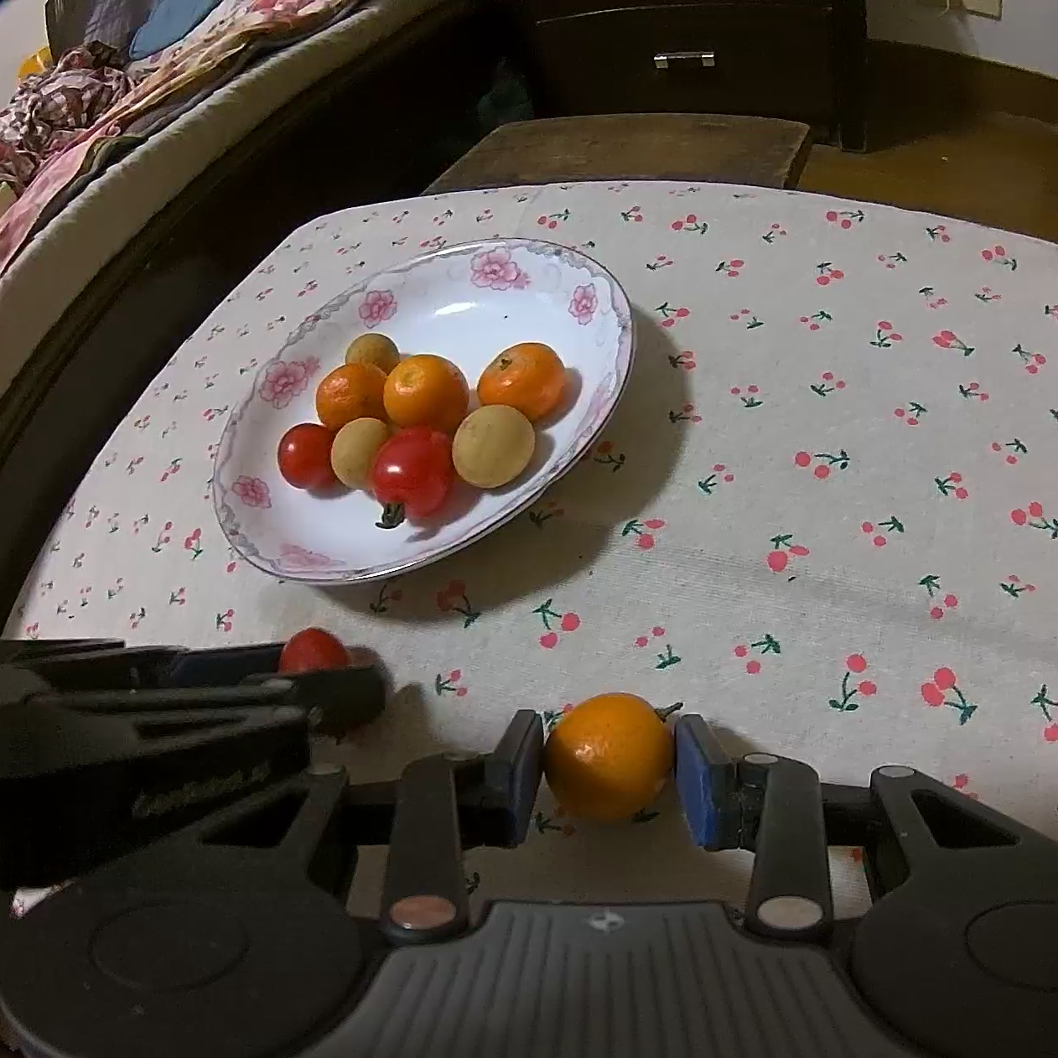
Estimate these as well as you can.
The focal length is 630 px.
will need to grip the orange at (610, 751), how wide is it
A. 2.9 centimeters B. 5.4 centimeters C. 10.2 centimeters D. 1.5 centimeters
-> A. 2.9 centimeters
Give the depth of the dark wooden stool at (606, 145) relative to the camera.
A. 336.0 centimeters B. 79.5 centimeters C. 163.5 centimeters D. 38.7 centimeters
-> D. 38.7 centimeters
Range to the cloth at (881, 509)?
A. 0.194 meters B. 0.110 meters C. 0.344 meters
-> A. 0.194 meters
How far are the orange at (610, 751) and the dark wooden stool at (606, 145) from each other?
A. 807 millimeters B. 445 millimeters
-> B. 445 millimeters
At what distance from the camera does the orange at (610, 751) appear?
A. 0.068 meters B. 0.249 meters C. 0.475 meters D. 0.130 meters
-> D. 0.130 meters
